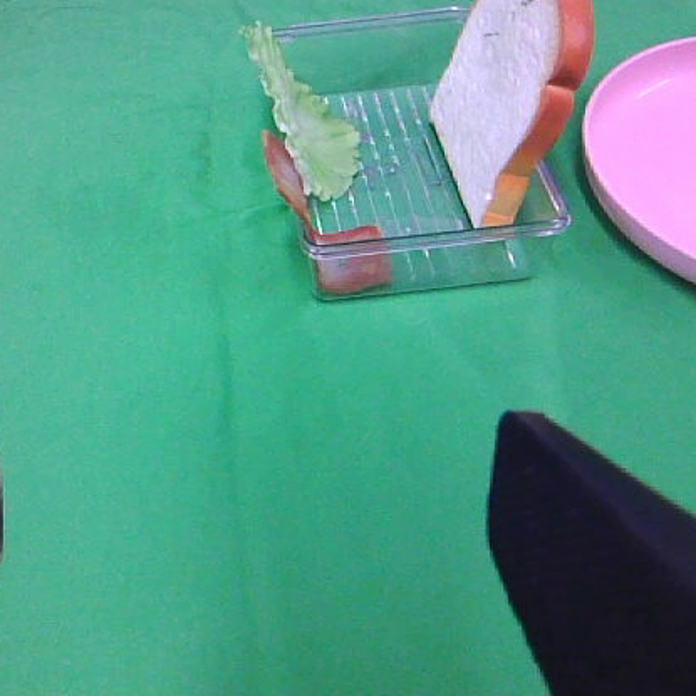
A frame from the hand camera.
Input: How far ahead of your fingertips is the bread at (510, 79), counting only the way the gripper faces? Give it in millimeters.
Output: Still 328 millimeters.
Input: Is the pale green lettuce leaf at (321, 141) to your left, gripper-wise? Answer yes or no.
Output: no
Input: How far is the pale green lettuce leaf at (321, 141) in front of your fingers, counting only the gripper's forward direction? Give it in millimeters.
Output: It's 406 millimeters.
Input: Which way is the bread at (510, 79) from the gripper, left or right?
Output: Right, that's it.
